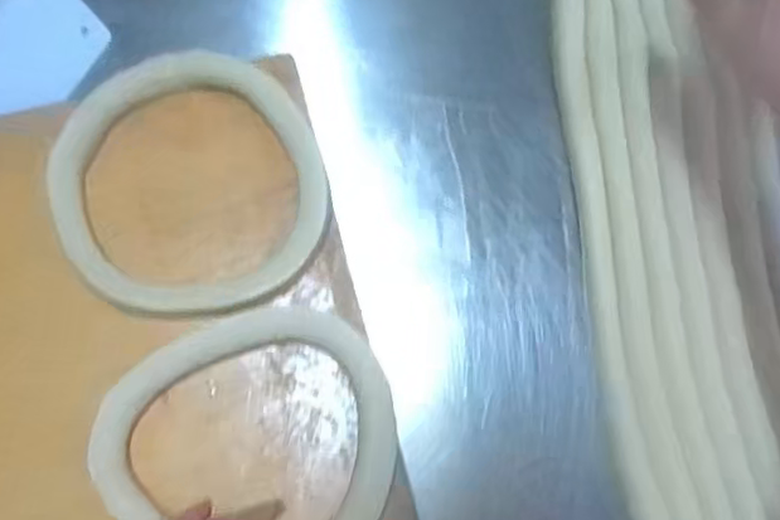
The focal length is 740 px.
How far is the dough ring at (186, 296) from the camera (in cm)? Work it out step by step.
Endpoints: (45, 182), (328, 182)
Physical size ≈ 22.5 cm
Size in the image = 328 − 45 = 283 px
Depth = focal length × physical size ÷ size in the image = 740 × 22.5 ÷ 283 = 58.8 cm
